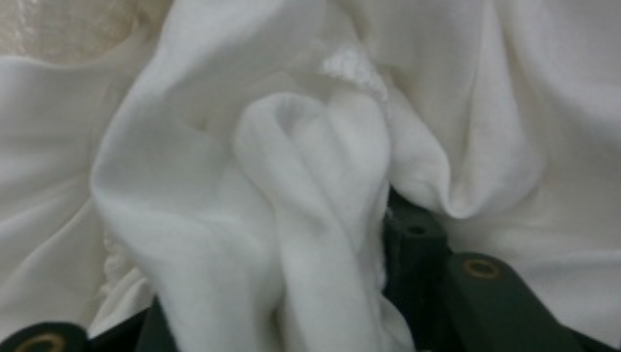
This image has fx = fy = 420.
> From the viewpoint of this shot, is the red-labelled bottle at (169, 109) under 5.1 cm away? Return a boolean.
No red-labelled bottle in view, so I can't say.
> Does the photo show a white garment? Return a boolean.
true
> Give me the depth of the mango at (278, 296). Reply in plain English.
There isn't a mango in this view.
